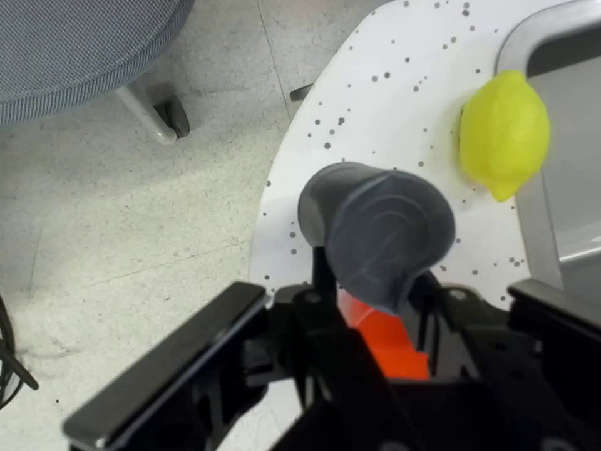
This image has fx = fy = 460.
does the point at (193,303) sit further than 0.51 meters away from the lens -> yes
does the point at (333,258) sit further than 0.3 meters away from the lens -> no
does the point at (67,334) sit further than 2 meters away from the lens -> no
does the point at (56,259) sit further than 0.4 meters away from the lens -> yes
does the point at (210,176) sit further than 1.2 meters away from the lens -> no
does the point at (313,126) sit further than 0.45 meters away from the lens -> no
